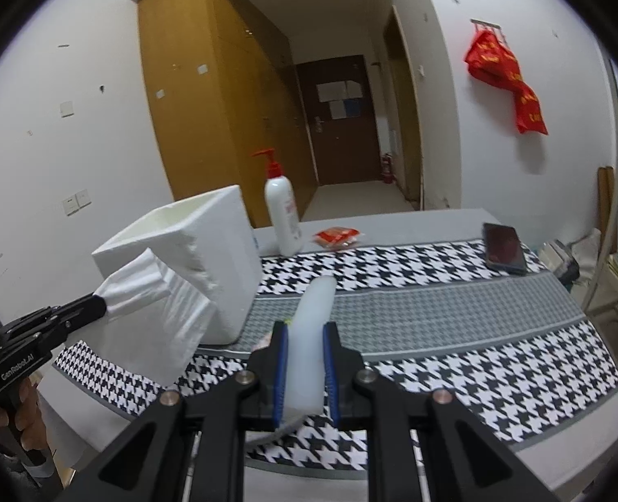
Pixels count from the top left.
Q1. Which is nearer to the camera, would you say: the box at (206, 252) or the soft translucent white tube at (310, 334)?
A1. soft translucent white tube

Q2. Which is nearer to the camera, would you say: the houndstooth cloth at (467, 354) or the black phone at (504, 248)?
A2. houndstooth cloth

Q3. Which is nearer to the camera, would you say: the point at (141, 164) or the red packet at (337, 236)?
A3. red packet at (337, 236)

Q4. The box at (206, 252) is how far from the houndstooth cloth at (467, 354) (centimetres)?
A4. 30.2

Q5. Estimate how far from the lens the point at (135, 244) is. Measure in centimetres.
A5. 22.8

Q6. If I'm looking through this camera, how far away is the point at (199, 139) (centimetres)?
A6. 137.4

